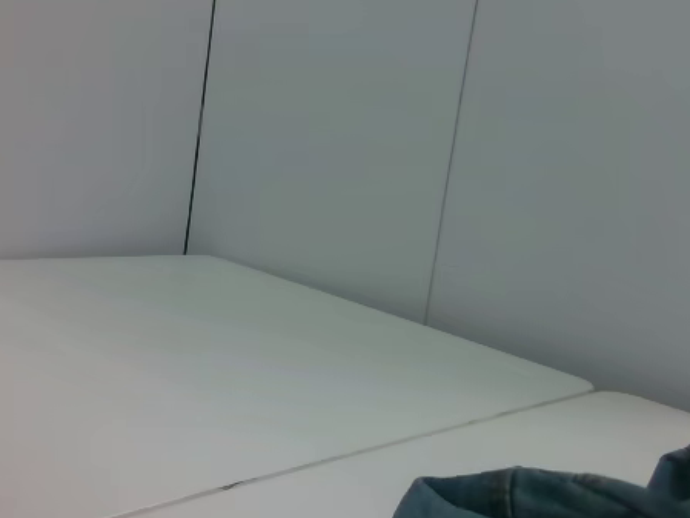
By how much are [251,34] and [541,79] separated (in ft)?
1.376

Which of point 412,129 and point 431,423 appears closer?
point 431,423

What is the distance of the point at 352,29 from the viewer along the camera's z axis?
3.762 feet

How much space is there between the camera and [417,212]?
1.105 meters

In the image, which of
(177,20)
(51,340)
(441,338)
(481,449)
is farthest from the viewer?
(177,20)

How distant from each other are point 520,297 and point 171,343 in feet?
1.302

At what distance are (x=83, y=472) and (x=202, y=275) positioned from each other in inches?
24.93

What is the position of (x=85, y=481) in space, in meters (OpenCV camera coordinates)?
(-0.147, 0.126, 0.527)

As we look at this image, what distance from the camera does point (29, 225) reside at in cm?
109.6

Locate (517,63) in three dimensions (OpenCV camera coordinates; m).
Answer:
(0.185, -0.211, 1.022)

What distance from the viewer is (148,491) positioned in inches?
20.80

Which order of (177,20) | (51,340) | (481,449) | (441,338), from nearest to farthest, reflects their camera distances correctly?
(481,449), (51,340), (441,338), (177,20)

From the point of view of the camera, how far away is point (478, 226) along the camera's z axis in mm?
1059

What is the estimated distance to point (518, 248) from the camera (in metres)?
1.030

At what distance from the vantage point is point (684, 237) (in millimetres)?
926

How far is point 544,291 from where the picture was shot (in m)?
1.014

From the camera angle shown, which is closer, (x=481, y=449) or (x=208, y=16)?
(x=481, y=449)

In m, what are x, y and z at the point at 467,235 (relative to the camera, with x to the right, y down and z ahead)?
(0.139, -0.026, 1.068)

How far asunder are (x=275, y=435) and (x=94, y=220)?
0.614 m

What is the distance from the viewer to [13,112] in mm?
1040

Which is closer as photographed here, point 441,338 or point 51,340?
point 51,340

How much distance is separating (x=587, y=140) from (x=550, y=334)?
20.7cm

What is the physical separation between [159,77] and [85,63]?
11.5 centimetres
